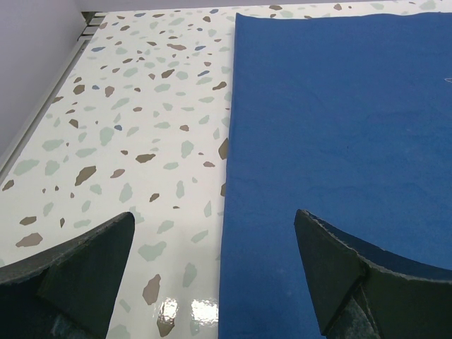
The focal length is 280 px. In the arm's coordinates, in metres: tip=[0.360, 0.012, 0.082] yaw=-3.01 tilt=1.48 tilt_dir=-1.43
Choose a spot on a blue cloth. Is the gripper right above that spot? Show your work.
Blue cloth: pixel (341, 132)
Spot straight below the gripper: (226, 260)
Gap right in the image ≈ 0.112 m
Gap up in the image ≈ 0.120 m
Image right, in the arm's axes = (cos(yaw), sin(yaw)) = (cos(-3.01), sin(-3.01)) = (-0.991, -0.131)
Image up, in the arm's axes = (-sin(yaw), cos(yaw)) = (0.131, -0.991)
Move = gap right × image right + gap up × image up = 0.112 × (-0.991, -0.131) + 0.120 × (0.131, -0.991) = (-0.095, -0.134) m
Goal = tip + move = (0.360, 0.012) + (-0.095, -0.134) = (0.265, -0.122) m
Length of the move = √((-0.095)² + (-0.134)²) = 0.164 m
Lined up (within 0.02 m)? 0.164 ≥ 0.02, so no
